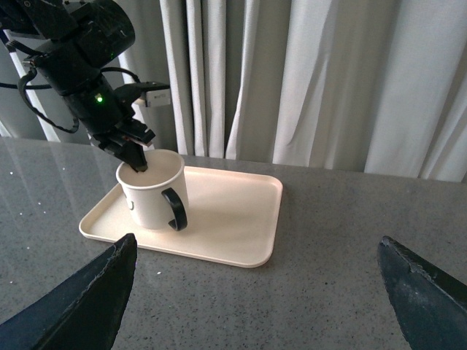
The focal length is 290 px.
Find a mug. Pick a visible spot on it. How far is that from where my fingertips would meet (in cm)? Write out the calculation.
Where the fingertips would meet: at (256, 243), depth ≈ 10.0 cm
Mug: at (155, 191), depth ≈ 38.3 cm
Ahead = object depth - fingertip depth = 38.3 - 10.0 = 28.3 cm
Right of the fingertips ≈ -11.2 cm
Down from the fingertips ≈ -0.5 cm
Distance = √(ahead² + right² + down²) = √(28.3² + (-11.2)² + (-0.5)²) = 30.4 cm
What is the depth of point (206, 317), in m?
0.337
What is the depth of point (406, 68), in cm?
47.2
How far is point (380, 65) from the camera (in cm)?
50.5
